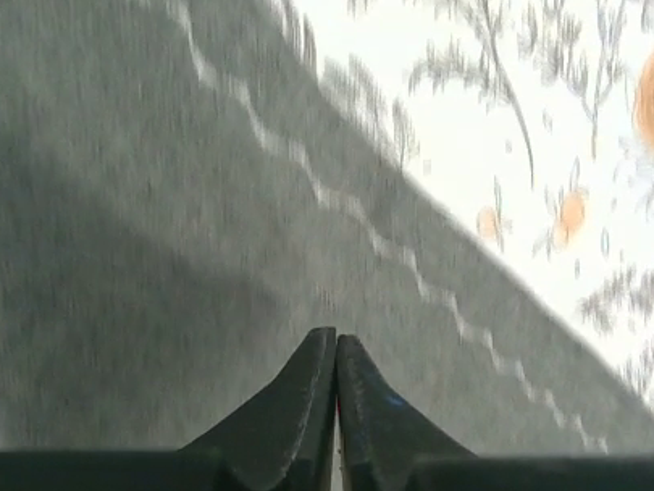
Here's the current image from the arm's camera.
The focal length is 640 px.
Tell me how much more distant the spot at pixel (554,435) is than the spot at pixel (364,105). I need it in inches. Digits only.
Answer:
2.4
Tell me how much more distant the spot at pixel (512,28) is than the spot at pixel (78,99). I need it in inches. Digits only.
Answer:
2.4
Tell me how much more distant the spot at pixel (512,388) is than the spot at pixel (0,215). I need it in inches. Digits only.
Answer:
3.4
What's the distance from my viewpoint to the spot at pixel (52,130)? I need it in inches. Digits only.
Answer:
5.3
